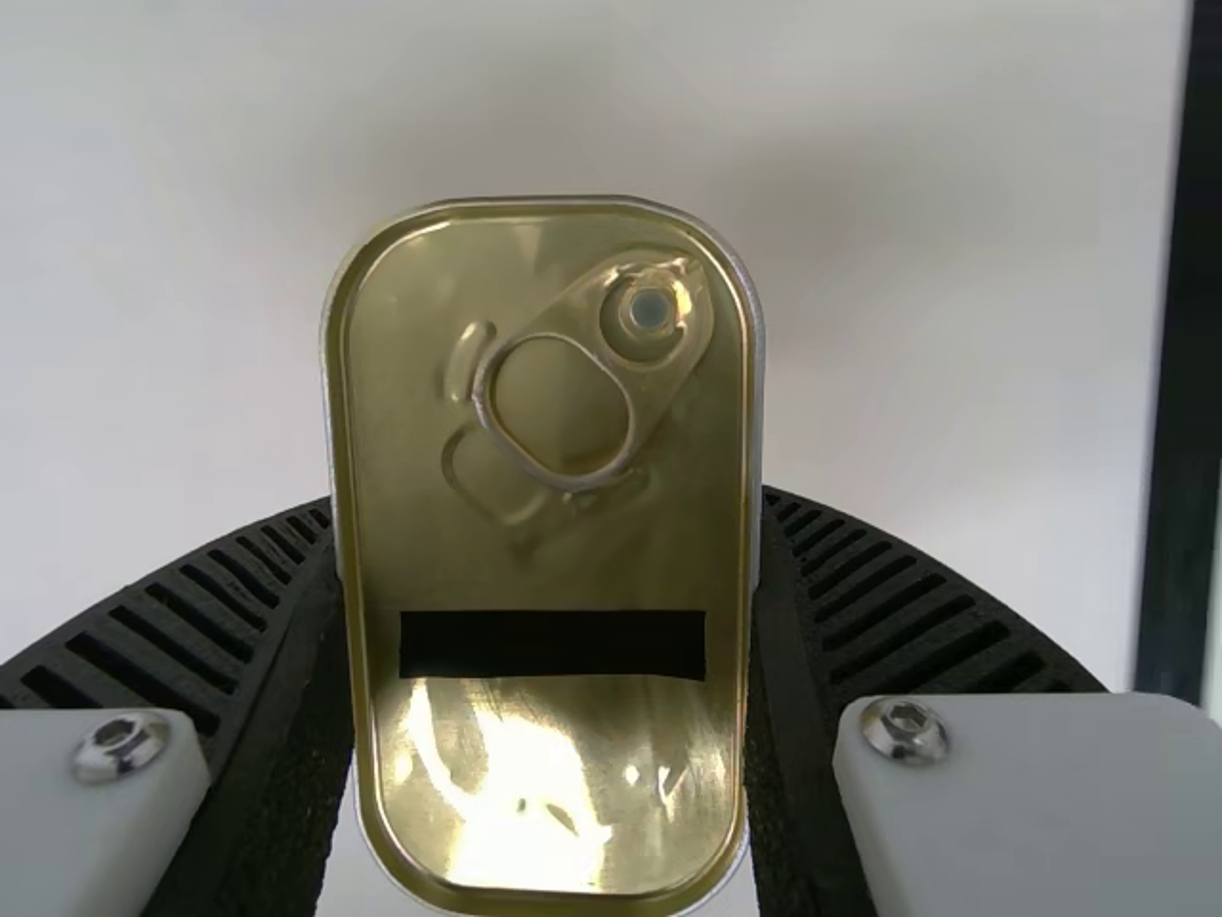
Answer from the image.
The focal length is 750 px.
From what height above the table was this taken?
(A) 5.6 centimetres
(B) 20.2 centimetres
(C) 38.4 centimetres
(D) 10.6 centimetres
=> B
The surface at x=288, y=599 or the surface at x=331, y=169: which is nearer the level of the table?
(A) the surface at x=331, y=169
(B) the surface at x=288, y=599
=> A
